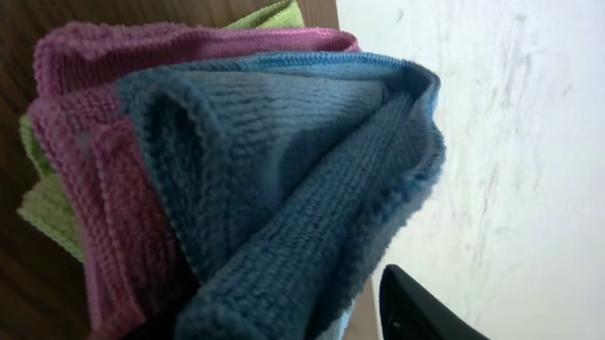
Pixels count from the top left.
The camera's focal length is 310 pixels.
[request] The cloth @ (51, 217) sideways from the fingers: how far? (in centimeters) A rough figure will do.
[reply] Probably 8 centimeters to the left.
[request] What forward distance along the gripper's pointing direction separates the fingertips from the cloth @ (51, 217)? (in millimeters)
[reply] Around 9 millimeters to go.
